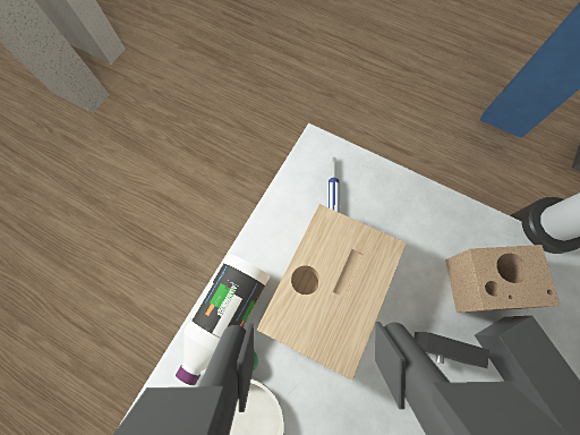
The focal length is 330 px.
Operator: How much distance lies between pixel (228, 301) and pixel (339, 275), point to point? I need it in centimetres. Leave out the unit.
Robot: 15.3
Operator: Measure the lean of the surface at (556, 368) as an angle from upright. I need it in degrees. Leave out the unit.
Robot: 90
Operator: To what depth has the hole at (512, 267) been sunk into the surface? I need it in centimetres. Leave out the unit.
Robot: 5.5
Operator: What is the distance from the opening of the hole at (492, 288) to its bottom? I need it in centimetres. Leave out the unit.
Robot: 2.2
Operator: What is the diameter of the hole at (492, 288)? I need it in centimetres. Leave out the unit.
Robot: 2.0
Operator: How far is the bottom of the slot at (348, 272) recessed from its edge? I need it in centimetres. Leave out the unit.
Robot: 0.6
